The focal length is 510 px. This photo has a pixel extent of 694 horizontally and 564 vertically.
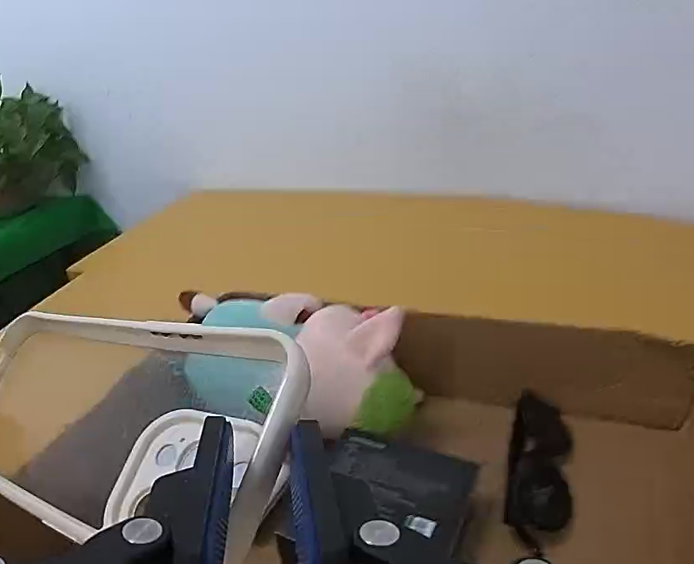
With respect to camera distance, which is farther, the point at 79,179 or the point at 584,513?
the point at 79,179

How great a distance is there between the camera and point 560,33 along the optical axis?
69.6cm

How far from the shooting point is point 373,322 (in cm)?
35.5

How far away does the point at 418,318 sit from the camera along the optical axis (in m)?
0.418

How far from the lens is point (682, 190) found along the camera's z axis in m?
0.733

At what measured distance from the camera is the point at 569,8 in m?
0.670

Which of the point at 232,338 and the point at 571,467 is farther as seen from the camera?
the point at 571,467

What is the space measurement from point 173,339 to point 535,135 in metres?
0.783

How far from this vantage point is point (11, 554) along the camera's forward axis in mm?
251

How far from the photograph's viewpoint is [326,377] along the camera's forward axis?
35.4 centimetres

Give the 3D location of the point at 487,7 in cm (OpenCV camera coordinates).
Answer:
(24.2, -43.5, 71.7)

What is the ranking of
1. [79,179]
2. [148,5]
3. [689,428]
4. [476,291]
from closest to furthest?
[689,428] < [476,291] < [148,5] < [79,179]

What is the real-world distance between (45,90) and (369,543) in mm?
1392

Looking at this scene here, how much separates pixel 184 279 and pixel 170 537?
65.4 cm

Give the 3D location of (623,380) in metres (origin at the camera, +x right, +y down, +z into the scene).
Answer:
(0.228, 0.077, 0.368)

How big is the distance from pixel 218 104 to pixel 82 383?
2.976 ft

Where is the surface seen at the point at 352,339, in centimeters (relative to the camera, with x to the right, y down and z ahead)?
(0.4, 4.0, 36.0)

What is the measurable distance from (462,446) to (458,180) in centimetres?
59.4

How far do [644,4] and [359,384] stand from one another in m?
0.741

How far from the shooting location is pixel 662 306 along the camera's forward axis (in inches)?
20.93

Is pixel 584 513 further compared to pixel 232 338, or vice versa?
pixel 584 513

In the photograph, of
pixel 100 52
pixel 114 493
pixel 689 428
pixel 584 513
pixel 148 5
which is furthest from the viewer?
pixel 100 52

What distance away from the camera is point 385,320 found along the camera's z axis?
0.352m
